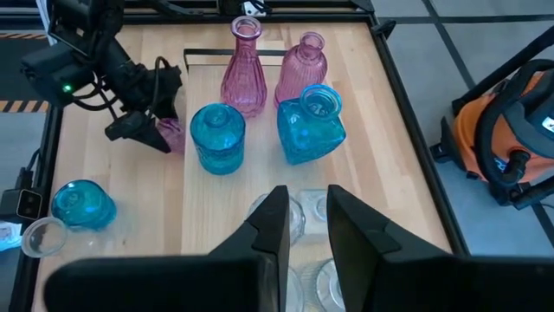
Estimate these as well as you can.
is point (x=441, y=56) closer than 100 cm to the camera
(A) Yes
(B) No
=> (B) No
Report the point-to-point distance between point (x=171, y=157) and point (x=34, y=295).
(A) 210.4 cm
(B) 109.1 cm
(C) 56.6 cm
(D) 29.4 cm
=> (D) 29.4 cm
Camera-to-point (x=488, y=36) range?
(A) 212.3 cm
(B) 145.7 cm
=> (A) 212.3 cm
How much distance separates the camera from point (x=34, y=295)?
(A) 43.2 cm
(B) 25.9 cm
=> (A) 43.2 cm
Let me know the depth of point (x=370, y=142).
(A) 109.6 cm
(B) 60.8 cm
=> (B) 60.8 cm
What's the range from the camera to point (x=171, y=157)?
(A) 54.0 cm
(B) 96.2 cm
=> (A) 54.0 cm
Please compute the straight-line distance between point (x=455, y=68) and point (x=441, y=56).
(A) 7.3 cm
(B) 21.8 cm
(C) 12.7 cm
(D) 37.6 cm
=> (C) 12.7 cm
Give the depth of point (x=455, y=68) relative to the camera.
(A) 194.4 cm
(B) 591.9 cm
(C) 281.7 cm
(D) 408.4 cm
=> (A) 194.4 cm
